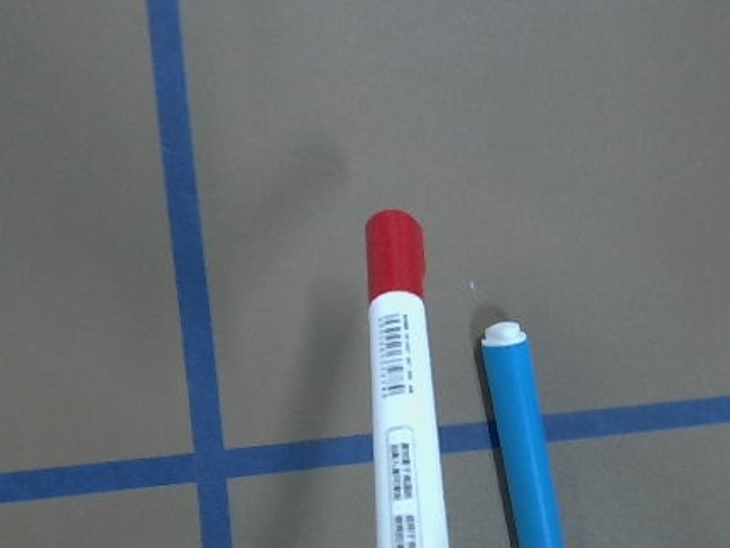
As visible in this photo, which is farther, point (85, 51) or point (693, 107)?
point (693, 107)

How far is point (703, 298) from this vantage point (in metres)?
0.28

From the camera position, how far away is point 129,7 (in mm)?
253

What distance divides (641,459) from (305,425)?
0.402 ft

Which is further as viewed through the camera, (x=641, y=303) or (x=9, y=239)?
(x=641, y=303)

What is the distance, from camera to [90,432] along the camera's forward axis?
0.26 meters

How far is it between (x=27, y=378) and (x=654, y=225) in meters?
0.22

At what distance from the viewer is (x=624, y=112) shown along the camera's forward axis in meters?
0.28

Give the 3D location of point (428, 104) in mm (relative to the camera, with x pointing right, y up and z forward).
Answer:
(21, 57, 267)

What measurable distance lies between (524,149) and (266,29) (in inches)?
3.77

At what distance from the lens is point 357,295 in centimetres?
26.7

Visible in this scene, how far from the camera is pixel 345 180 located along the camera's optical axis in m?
0.26

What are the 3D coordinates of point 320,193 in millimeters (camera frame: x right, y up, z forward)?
(-15, 27, 264)

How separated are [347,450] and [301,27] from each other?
143 mm

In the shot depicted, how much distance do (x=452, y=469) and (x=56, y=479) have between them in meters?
0.13

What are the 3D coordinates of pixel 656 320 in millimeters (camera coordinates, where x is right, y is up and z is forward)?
(104, -17, 280)

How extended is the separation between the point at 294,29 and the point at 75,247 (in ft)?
0.33

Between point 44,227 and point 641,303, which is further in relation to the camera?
point 641,303

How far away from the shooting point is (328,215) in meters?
0.26

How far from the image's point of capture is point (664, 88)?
277mm

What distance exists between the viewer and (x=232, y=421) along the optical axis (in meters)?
0.26
